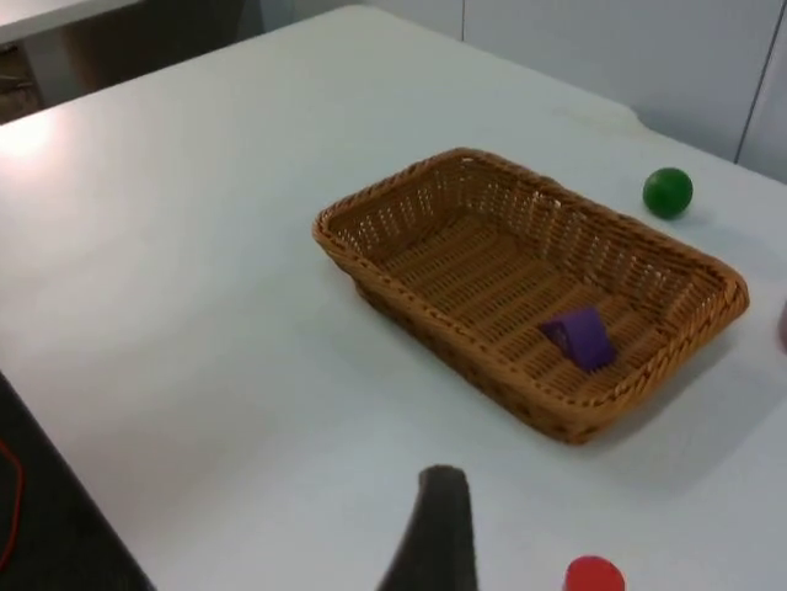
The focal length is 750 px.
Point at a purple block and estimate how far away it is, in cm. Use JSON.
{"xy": [578, 331], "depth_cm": 54.5}
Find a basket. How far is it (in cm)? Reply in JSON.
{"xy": [469, 246], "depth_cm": 67.0}
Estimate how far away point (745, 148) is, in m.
0.805
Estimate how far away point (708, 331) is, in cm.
50.6
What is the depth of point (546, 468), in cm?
49.3
